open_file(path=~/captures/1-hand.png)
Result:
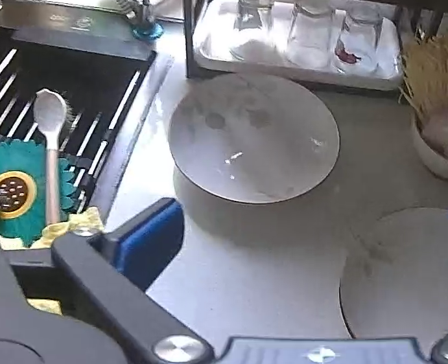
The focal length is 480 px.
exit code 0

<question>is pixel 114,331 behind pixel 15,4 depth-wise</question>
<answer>No.</answer>
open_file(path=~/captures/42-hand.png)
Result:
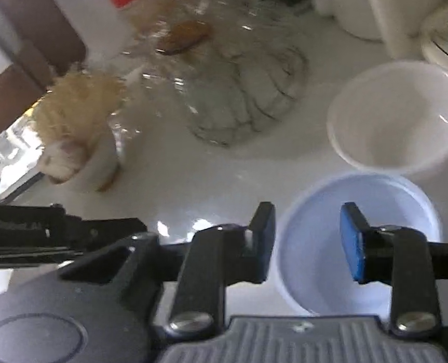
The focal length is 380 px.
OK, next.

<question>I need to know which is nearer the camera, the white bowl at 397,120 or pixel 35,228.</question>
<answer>pixel 35,228</answer>
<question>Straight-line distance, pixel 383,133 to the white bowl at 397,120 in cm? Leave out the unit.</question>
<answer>1.8</answer>
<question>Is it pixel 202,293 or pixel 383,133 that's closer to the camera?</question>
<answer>pixel 202,293</answer>
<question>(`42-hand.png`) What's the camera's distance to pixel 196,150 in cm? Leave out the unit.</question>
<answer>45.6</answer>
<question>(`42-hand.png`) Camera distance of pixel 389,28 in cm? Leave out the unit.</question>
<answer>31.1</answer>
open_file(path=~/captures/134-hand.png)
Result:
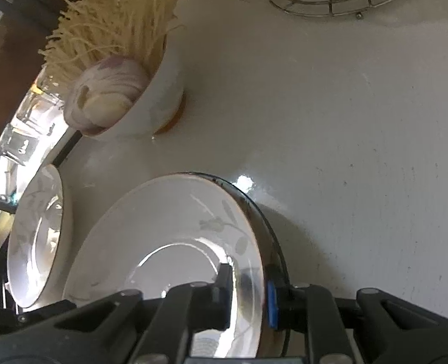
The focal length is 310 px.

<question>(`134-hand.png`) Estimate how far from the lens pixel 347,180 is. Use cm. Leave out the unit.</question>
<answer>18.3</answer>
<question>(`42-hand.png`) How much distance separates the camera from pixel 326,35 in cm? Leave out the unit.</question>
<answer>44.8</answer>
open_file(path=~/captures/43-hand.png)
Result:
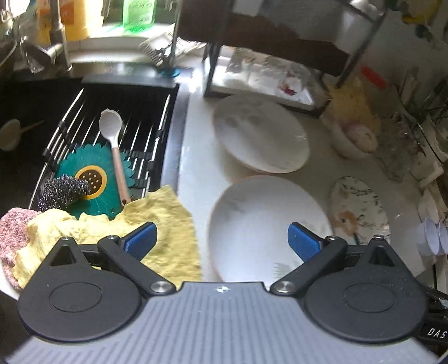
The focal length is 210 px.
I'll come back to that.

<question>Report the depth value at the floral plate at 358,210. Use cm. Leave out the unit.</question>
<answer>34.9</answer>
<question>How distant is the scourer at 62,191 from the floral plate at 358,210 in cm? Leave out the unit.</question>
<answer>53.5</answer>
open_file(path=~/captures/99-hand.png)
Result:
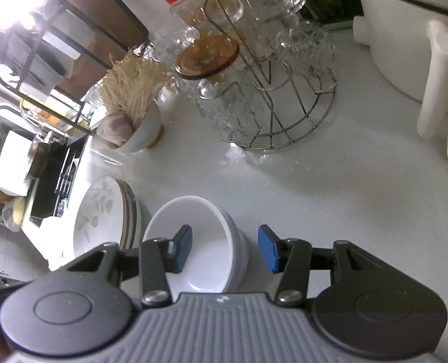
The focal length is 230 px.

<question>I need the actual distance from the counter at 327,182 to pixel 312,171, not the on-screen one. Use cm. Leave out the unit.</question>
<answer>2.2</answer>
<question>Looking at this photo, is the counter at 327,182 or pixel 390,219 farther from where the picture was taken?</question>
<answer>counter at 327,182</answer>
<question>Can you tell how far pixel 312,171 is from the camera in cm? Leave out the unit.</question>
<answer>22.5</answer>
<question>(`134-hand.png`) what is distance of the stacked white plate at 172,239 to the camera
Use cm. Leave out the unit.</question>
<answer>20.3</answer>
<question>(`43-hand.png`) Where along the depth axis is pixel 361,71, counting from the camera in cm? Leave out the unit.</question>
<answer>46.4</answer>
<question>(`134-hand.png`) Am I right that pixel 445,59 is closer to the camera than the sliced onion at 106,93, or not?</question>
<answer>Yes.</answer>
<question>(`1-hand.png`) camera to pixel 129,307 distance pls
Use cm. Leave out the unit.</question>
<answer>7.8</answer>
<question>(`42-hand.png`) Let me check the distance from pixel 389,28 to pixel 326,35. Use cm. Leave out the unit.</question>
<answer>14.7</answer>
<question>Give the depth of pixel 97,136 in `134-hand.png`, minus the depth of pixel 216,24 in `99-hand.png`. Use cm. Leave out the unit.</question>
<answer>6.8</answer>
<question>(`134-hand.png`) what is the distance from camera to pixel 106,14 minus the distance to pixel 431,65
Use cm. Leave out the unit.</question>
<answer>7.4</answer>
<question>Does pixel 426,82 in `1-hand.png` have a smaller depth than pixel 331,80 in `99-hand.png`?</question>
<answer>No.</answer>
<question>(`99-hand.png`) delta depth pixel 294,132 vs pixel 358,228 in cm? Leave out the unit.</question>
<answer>6.7</answer>
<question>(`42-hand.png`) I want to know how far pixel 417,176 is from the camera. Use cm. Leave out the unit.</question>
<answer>25.0</answer>
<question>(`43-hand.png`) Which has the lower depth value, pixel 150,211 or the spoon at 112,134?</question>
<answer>pixel 150,211</answer>
